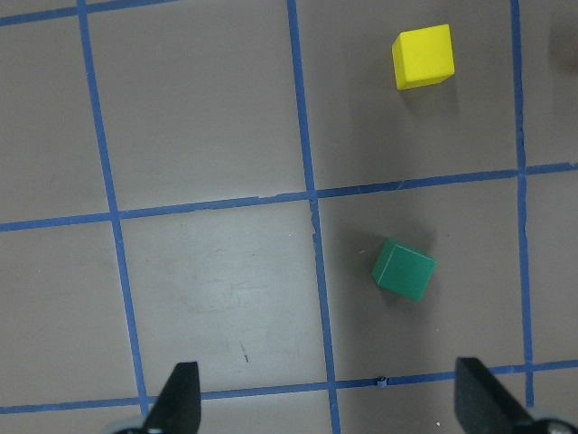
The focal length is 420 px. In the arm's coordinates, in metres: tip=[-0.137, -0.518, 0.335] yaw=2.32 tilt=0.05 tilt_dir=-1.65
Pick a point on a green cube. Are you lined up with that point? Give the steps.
Green cube: at (402, 270)
Going straight down, the gripper lands at: (313, 244)
Offset right in the image ≈ 0.094 m
Offset up in the image ≈ -0.022 m
Image right, in the arm's axes = (cos(yaw), sin(yaw)) = (cos(2.32), sin(2.32)) = (-0.681, 0.732)
Image up, in the arm's axes = (-sin(yaw), cos(yaw)) = (-0.732, -0.681)
Move = offset right × image right + offset up × image up = 0.094 × (-0.681, 0.732) + (-0.022) × (-0.732, -0.681) = (-0.048, 0.084) m
Goal = tip + move = (-0.137, -0.518) + (-0.048, 0.084) = (-0.185, -0.434) m
Distance to move = √((-0.048)² + 0.084²) = 0.097 m
Lined up (within 0.02 m)? 0.097 ≥ 0.02, so no
